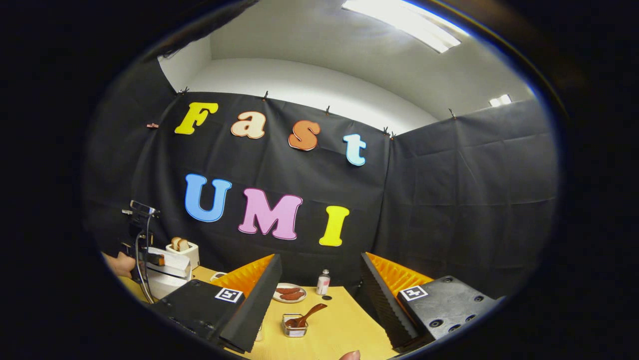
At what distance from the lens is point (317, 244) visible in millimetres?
941

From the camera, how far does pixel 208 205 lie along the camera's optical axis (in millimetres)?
784

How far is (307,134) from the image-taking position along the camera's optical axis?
110.9 cm

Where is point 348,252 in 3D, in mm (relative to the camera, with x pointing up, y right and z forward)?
(-536, 187, 982)

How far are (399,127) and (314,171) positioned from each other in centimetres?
138.2

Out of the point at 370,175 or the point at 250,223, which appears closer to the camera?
the point at 250,223

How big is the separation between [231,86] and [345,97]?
121.7 centimetres

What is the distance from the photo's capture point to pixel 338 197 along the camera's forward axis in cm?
105.5

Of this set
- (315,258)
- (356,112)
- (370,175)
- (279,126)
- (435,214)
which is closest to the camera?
(435,214)

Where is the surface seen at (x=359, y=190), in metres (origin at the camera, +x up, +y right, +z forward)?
(-0.065, 0.275, 1.117)

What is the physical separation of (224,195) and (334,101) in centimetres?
140.8

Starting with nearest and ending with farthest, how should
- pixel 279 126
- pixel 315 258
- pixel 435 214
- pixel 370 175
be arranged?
pixel 435 214, pixel 315 258, pixel 279 126, pixel 370 175

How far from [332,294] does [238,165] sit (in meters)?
1.024

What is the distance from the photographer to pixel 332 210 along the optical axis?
1.019 metres

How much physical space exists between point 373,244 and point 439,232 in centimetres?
51.6

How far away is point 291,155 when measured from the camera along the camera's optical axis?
1.031 m

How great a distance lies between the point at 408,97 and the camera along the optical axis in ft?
6.555

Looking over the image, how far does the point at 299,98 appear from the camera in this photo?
1.269 metres

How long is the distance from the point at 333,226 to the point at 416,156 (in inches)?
33.77

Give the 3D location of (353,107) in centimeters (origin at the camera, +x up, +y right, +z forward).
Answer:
(91.5, 34.6, 152.4)

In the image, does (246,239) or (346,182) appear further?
(346,182)

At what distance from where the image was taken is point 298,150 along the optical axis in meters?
1.057

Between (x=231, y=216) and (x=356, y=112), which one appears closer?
(x=231, y=216)
